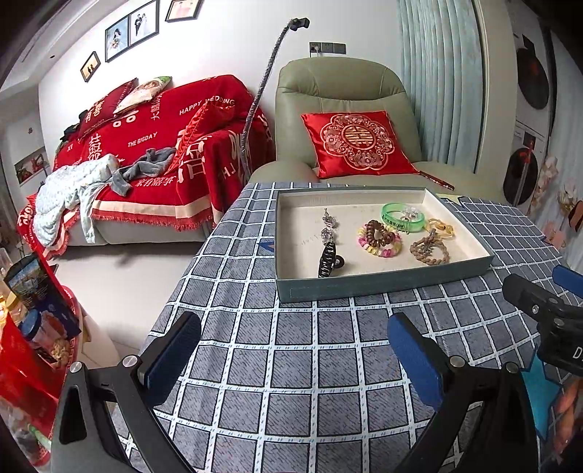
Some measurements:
| point (427, 299) range from camera | 21.8 cm. |
| Distance (point (433, 252), point (160, 114)) | 172.1 cm. |
| larger camera distance point (447, 98) or point (407, 331) | Point (447, 98). |
| farther from camera (point (129, 126) vs point (433, 252)) | Point (129, 126). |
| nearest pick (point (160, 114), point (157, 183)) | Point (157, 183). |
